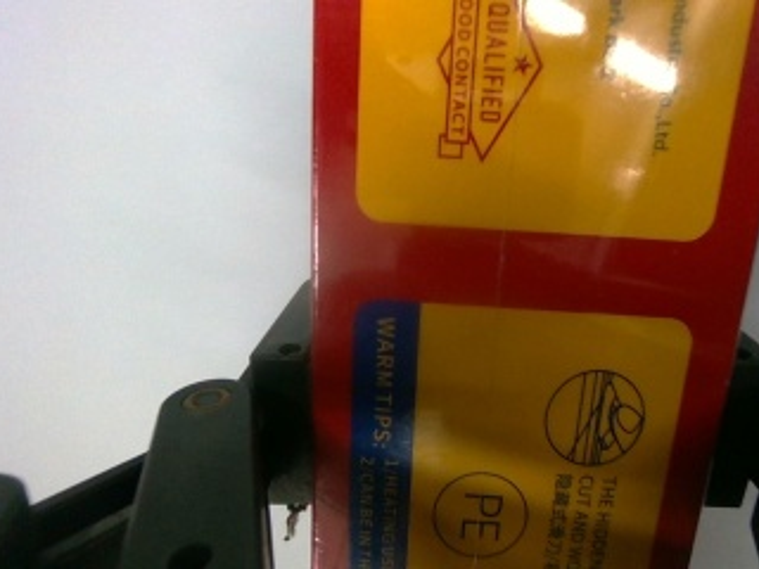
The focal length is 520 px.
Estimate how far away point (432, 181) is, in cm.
6.1
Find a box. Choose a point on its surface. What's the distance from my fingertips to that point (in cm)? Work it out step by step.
Where the fingertips would meet: pixel (476, 314), depth ~ 11.2 cm
Box: pixel (525, 285), depth ~ 6.3 cm
Ahead = object depth - fingertip depth = 6.3 - 11.2 = -4.9 cm
Right of the fingertips ~ 0.2 cm
Down from the fingertips ~ -0.6 cm
Straight-line distance = sqrt(ahead**2 + right**2 + down**2) = sqrt((-4.9)**2 + 0.2**2 + (-0.6)**2) = 4.9 cm
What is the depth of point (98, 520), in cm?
6.2
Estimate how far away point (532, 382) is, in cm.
6.6
